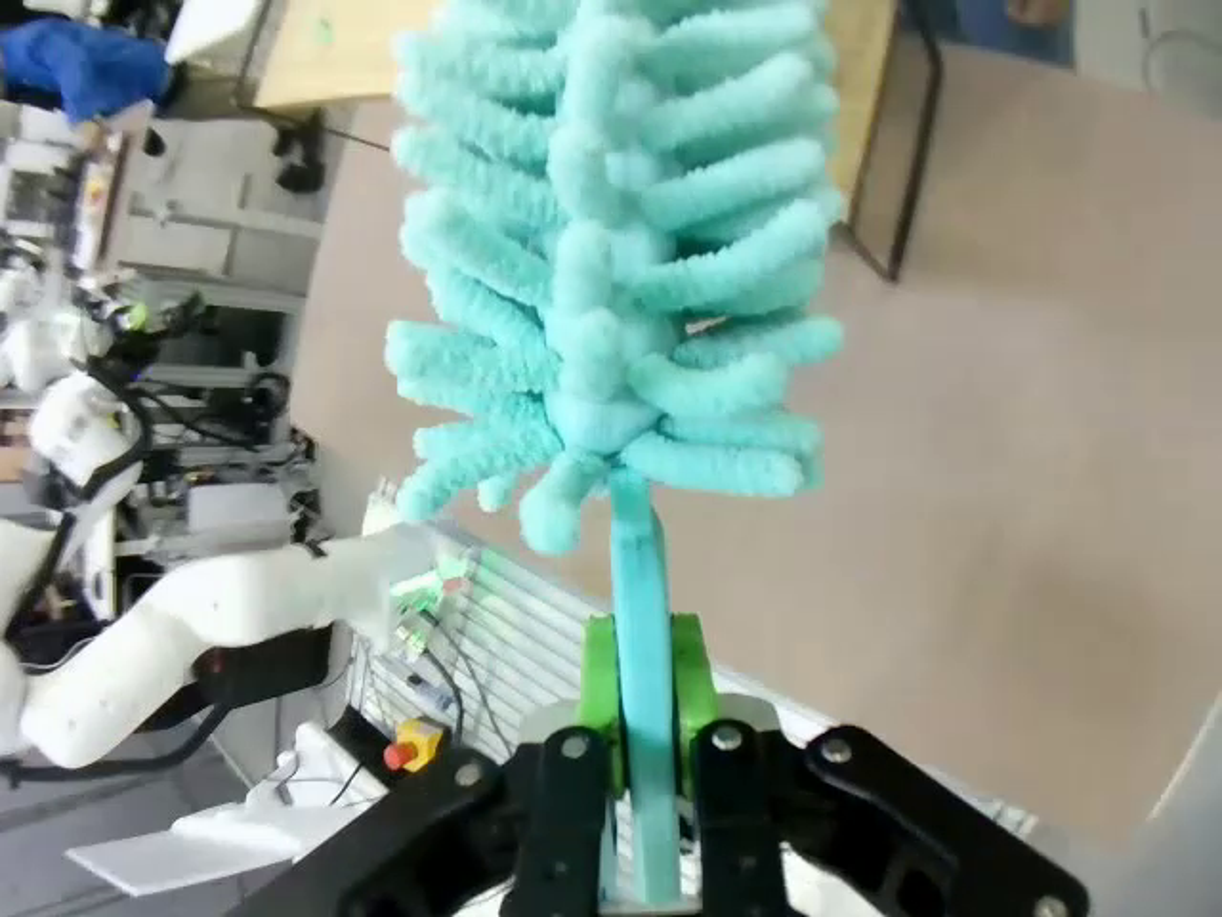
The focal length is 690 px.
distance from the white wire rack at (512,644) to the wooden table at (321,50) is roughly seven hundred seventy-one millimetres
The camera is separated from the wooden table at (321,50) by three hundred eighty-one millimetres.
